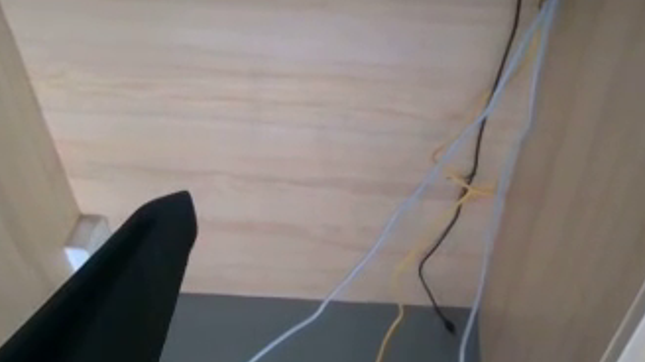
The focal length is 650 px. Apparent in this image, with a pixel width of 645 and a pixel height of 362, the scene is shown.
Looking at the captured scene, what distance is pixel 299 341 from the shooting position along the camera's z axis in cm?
120.1

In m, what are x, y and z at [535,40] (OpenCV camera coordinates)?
(0.274, -0.179, 0.838)

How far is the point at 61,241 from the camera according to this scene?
1.116 metres

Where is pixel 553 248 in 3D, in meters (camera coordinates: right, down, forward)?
(0.275, 0.081, 0.757)

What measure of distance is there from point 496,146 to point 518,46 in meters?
0.172

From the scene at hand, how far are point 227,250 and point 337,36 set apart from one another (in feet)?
1.567

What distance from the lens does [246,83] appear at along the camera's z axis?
3.208 ft

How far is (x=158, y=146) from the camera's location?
107.5 cm

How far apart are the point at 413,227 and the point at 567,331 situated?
0.457 meters

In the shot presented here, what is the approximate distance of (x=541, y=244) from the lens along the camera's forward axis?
80.8cm

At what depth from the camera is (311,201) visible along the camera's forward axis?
1108 millimetres

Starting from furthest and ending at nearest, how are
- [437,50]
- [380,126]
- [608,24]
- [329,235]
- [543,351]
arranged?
[329,235] > [380,126] > [437,50] > [543,351] > [608,24]

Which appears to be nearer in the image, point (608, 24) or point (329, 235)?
point (608, 24)

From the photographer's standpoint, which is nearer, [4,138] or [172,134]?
[4,138]

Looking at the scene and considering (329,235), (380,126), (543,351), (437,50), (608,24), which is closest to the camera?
(608,24)

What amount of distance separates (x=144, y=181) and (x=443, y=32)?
547 mm

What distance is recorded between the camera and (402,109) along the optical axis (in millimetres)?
969

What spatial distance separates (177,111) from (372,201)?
0.331m

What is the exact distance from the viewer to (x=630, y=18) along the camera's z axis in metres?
0.585

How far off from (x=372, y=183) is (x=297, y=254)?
220 mm

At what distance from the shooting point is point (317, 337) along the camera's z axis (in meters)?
1.205

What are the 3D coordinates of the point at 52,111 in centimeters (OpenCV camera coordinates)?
(-39.7, -10.0, 105.3)

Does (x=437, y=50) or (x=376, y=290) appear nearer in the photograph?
(x=437, y=50)
